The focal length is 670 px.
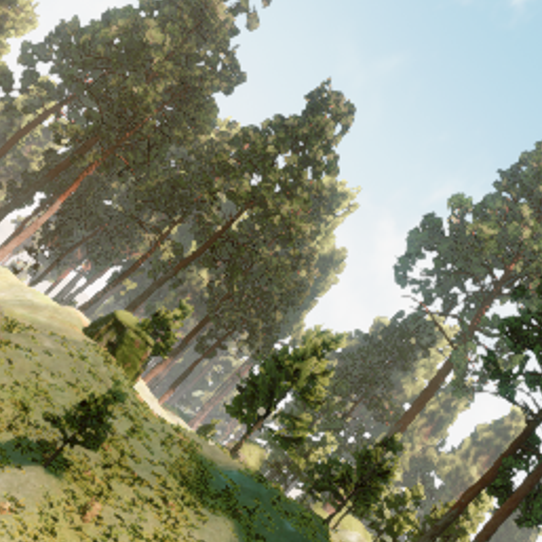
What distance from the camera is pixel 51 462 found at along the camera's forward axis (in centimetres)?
2379

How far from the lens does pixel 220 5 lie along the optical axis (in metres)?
67.4

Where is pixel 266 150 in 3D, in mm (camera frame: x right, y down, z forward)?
(-166, -10050, 57365)

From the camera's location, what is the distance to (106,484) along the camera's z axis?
2512 cm

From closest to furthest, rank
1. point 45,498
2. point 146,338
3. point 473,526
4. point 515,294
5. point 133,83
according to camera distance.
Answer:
point 45,498 < point 515,294 < point 146,338 < point 473,526 < point 133,83

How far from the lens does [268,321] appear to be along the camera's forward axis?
71187 mm

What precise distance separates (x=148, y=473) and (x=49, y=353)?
8.95m

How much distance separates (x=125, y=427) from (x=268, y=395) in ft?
34.6

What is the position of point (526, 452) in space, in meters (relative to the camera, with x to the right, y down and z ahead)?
(11.88, 8.43, 30.50)

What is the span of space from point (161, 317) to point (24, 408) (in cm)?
1643

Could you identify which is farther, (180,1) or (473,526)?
(180,1)

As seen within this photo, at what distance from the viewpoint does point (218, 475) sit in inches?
1310

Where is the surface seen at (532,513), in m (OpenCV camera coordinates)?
(11.44, 10.58, 28.58)

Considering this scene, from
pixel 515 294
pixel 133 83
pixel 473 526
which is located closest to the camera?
pixel 515 294

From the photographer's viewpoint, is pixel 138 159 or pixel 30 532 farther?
pixel 138 159

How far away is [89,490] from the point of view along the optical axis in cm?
2383

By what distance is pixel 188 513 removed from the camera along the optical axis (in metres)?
26.7

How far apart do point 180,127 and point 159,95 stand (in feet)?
11.1

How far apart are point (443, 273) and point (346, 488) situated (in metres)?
45.9

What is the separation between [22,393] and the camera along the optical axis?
2922cm

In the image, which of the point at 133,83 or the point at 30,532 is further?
the point at 133,83

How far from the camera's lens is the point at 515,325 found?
93.3 feet

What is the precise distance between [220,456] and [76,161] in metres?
34.0
